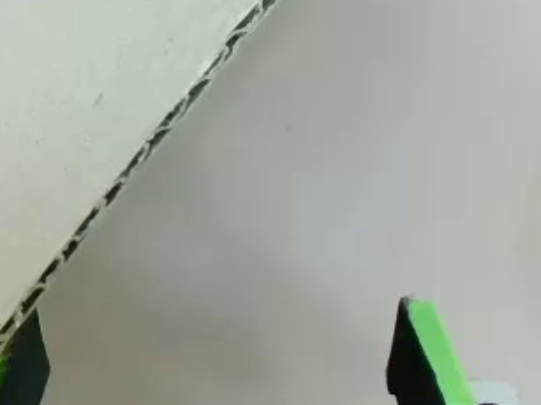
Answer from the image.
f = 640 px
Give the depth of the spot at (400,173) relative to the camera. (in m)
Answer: about 0.29 meters
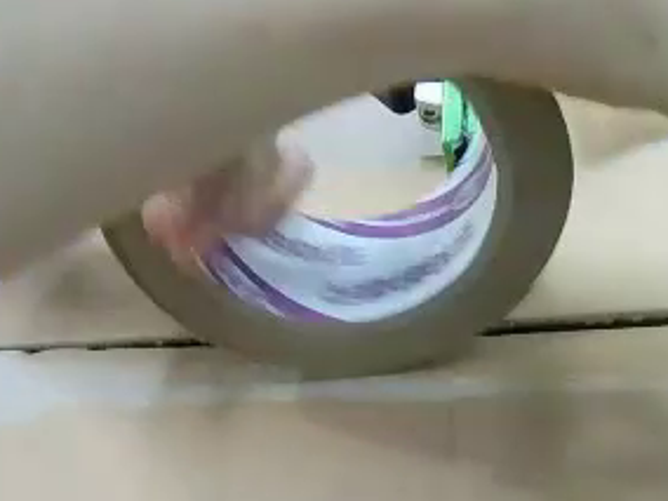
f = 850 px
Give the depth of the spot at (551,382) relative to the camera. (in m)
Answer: about 0.19 meters
